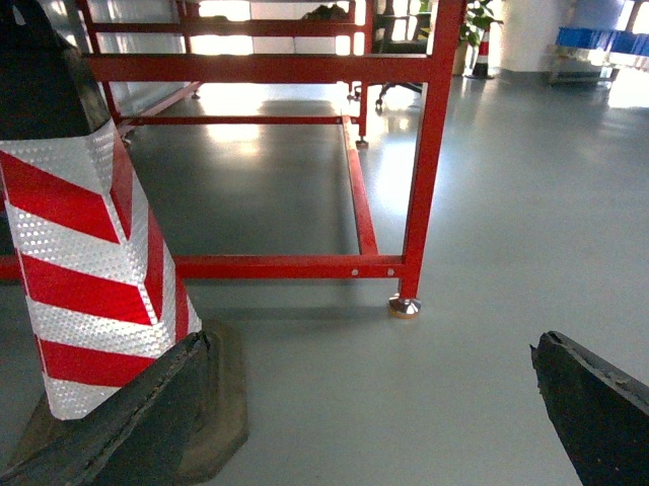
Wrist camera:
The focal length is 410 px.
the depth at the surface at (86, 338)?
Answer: 571 millimeters
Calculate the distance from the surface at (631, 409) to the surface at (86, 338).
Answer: 644 millimeters
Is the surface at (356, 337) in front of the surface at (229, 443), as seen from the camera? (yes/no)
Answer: no
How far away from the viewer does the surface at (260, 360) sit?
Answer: 856 millimeters
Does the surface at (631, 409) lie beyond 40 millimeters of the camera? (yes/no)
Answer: yes
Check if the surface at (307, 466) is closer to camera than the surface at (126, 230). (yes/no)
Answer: no
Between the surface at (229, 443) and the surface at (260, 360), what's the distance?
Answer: 205 millimeters
